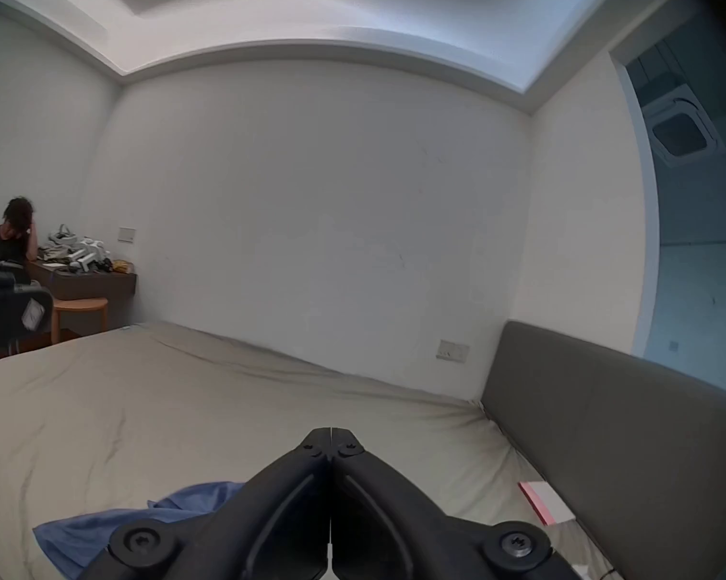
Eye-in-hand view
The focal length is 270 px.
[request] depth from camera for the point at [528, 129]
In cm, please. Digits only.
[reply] 139.5
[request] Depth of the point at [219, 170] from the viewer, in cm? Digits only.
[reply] 137.8
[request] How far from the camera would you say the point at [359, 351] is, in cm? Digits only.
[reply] 141.4
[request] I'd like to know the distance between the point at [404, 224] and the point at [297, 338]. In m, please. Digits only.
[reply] 0.830
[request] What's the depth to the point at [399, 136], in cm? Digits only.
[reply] 139.1
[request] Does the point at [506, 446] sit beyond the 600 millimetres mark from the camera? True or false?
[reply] True.
